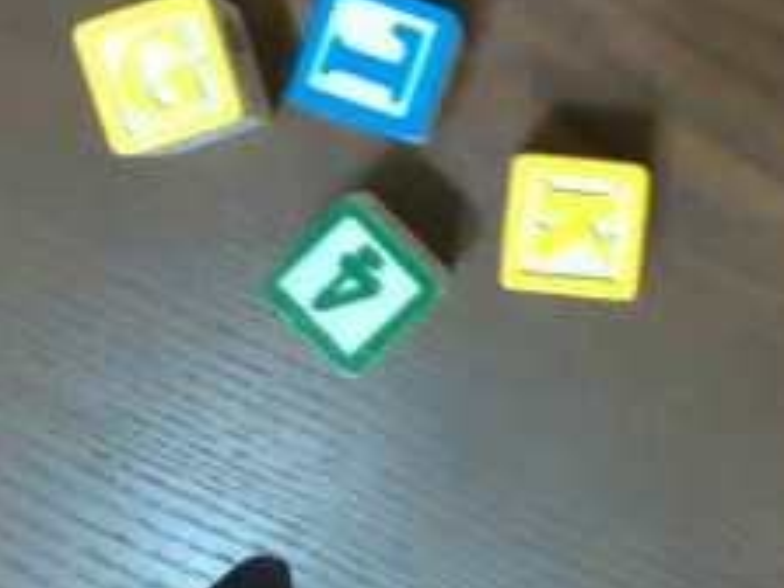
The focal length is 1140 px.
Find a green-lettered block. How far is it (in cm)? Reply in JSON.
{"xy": [355, 288], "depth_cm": 25.1}
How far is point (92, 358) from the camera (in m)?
0.279
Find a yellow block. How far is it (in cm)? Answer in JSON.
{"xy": [572, 253], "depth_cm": 25.2}
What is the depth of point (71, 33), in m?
0.275
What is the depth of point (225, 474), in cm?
28.2
